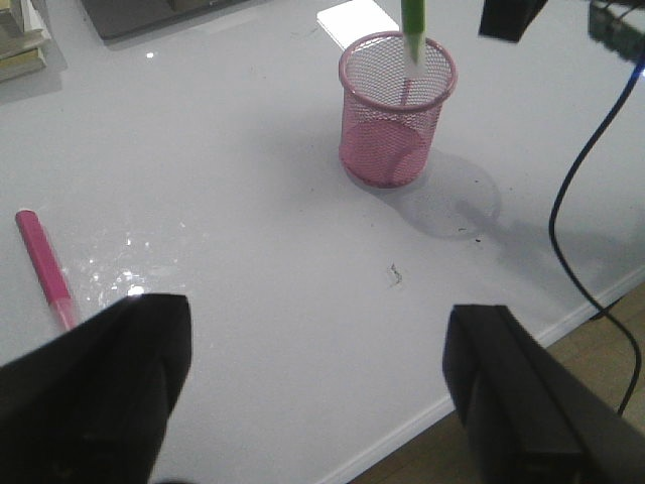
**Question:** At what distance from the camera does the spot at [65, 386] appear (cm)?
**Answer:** about 7.6 centimetres

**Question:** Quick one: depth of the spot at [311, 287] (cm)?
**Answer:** about 38.3 centimetres

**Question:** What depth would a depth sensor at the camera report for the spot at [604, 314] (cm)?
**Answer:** about 37.7 centimetres

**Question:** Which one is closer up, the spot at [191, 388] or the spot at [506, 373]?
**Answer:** the spot at [506, 373]

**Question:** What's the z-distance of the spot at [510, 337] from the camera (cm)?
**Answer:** about 9.7 centimetres

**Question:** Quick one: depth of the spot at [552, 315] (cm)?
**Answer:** about 37.2 centimetres

